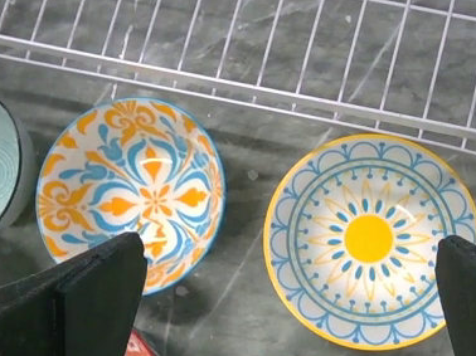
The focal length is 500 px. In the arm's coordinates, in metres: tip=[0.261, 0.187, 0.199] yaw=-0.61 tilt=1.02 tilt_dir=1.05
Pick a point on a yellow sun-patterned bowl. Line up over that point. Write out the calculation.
Yellow sun-patterned bowl: at (370, 239)
Where the gripper would land: (339, 245)
Error right in the image ≈ 0.021 m
Error up in the image ≈ 0.004 m
Image right, in the arm's axes = (cos(yaw), sin(yaw)) = (cos(-0.61), sin(-0.61)) = (0.820, -0.573)
Image up, in the arm's axes = (-sin(yaw), cos(yaw)) = (0.573, 0.820)
Move = error right × image right + error up × image up = 0.021 × (0.820, -0.573) + 0.004 × (0.573, 0.820) = (0.020, -0.009) m
Target = tip + move = (0.261, 0.187) + (0.020, -0.009) = (0.281, 0.178) m
Length of the move = √(0.020² + (-0.009)²) = 0.022 m
Already lined up (within 0.02 m)? 0.022 ≥ 0.02, so no
